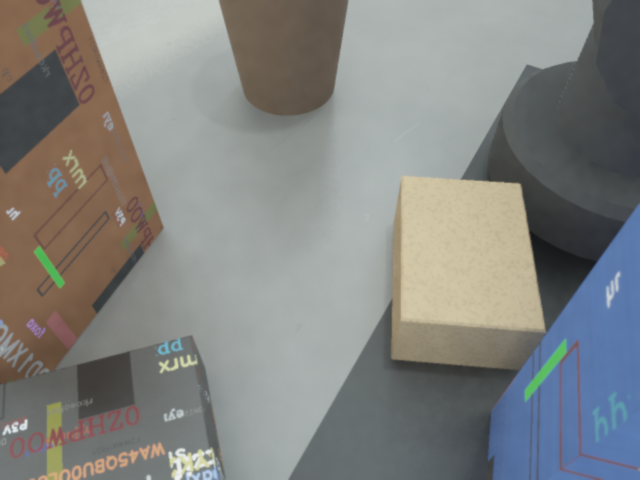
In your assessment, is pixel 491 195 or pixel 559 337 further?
pixel 491 195

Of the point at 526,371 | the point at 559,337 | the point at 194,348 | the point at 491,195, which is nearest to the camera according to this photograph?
the point at 559,337

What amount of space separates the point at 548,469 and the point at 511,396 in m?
0.048

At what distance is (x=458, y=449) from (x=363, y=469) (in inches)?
1.34

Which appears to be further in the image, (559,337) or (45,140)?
(45,140)

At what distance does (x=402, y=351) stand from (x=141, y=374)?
0.092 metres

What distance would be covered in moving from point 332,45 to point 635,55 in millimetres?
141

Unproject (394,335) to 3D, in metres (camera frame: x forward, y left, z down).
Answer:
(0.207, -0.028, 0.036)

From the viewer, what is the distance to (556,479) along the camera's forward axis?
0.126 meters

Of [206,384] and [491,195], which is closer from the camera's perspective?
[206,384]

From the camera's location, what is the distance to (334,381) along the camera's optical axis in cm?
20.8

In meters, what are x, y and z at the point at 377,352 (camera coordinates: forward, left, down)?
(0.215, -0.022, 0.044)

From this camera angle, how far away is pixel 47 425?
0.169m

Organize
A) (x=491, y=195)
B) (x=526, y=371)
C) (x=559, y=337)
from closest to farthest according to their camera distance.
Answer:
(x=559, y=337), (x=526, y=371), (x=491, y=195)

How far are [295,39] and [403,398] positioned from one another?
0.164 m

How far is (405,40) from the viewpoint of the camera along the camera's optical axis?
1.110 ft

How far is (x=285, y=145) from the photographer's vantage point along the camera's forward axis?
0.283 metres

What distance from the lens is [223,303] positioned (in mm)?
228

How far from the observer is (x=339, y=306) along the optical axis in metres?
0.227

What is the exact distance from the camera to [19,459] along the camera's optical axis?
0.163 m

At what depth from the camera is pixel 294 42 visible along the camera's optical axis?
0.256m

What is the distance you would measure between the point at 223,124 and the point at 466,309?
0.168 meters

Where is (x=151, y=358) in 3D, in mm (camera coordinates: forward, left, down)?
(182, 55, 39)
